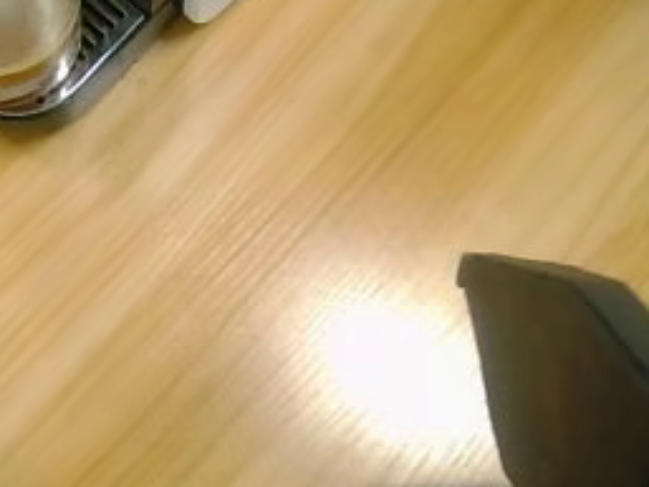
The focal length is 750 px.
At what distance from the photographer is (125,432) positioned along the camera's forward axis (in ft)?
0.883

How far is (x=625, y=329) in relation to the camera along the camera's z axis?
9.6 centimetres

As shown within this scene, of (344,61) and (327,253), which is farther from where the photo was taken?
(344,61)

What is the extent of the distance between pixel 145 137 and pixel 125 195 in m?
0.027

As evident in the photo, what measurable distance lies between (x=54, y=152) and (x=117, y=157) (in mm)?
26

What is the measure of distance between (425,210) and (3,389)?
18.6cm

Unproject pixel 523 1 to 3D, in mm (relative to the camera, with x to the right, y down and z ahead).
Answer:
(84, -104, 374)

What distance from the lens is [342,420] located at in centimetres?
29.3

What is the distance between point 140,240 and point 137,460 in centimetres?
8.7

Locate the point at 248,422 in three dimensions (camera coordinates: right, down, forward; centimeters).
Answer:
(-2.8, 6.8, 28.3)

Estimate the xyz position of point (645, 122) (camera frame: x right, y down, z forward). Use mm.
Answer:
(134, -49, 370)

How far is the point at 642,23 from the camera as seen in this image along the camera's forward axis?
1.266 ft

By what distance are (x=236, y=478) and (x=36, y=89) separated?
0.163 m

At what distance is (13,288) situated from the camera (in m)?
0.275

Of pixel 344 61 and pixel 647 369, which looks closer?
pixel 647 369

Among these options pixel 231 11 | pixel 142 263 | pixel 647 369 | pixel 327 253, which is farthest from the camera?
pixel 231 11

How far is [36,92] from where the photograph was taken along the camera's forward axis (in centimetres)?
27.1

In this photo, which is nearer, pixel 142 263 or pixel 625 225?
pixel 142 263

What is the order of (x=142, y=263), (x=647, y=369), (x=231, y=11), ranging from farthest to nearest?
(x=231, y=11), (x=142, y=263), (x=647, y=369)

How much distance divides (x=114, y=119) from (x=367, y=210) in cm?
11.0

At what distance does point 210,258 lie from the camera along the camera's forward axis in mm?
300

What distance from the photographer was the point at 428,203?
332mm

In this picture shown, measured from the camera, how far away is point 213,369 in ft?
0.937
